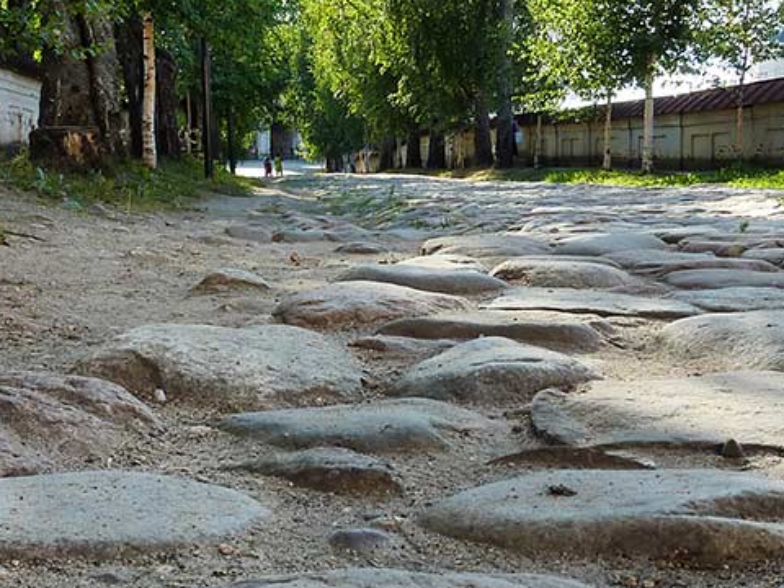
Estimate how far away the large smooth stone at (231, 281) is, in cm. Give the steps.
Endpoints: (192, 287), (270, 286)
Physical span ~ 29.4 cm
Apparent span = sqrt((270 - 192)**2 + (287 - 286)**2) = 78 px
Focal length ~ 1080 px
Depth = focal length * physical span / apparent span = 1080 * 29.4 / 78 = 407.1 cm
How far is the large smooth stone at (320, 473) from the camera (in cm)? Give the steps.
Endpoints: (237, 467), (401, 481)
Physical span ~ 28.0 cm
Apparent span = sqrt((401 - 237)**2 + (481 - 467)**2) = 165 px
Depth = focal length * physical span / apparent span = 1080 * 28.0 / 165 = 183.3 cm
